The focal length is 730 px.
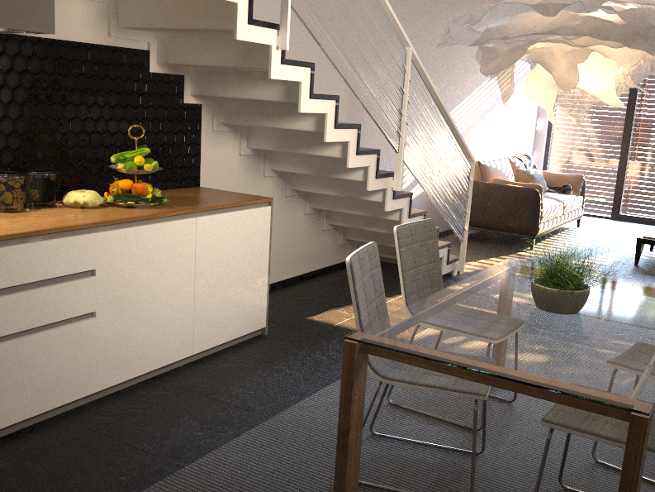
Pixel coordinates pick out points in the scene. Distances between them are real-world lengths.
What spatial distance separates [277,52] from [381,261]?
3472 mm

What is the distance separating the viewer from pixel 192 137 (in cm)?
471

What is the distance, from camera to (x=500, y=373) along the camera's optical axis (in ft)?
7.42

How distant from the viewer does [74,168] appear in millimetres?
3965

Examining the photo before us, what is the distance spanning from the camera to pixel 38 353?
10.6ft

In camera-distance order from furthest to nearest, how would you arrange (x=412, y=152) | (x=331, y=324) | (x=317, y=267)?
(x=317, y=267), (x=412, y=152), (x=331, y=324)

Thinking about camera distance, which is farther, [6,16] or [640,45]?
[6,16]

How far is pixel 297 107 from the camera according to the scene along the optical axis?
4.56 metres

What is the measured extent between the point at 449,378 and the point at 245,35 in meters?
1.94

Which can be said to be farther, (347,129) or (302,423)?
(347,129)

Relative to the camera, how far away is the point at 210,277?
414cm

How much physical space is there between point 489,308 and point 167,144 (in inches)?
95.4

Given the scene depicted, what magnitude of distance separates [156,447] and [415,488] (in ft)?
3.66

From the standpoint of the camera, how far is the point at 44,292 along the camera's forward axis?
3198 mm

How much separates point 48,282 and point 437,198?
11.3 ft

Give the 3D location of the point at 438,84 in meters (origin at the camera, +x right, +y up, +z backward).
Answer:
(1.19, 1.72, -7.84)

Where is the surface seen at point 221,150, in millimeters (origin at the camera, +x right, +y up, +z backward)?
(-718, 645, -4998)

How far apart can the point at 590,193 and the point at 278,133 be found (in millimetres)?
7442

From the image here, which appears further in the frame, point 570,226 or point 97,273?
point 570,226

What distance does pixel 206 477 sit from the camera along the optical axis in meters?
2.92

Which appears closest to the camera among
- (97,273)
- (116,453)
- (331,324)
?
(116,453)

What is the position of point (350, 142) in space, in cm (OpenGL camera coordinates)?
(15, 66, -467)

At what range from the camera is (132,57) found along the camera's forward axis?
419 centimetres
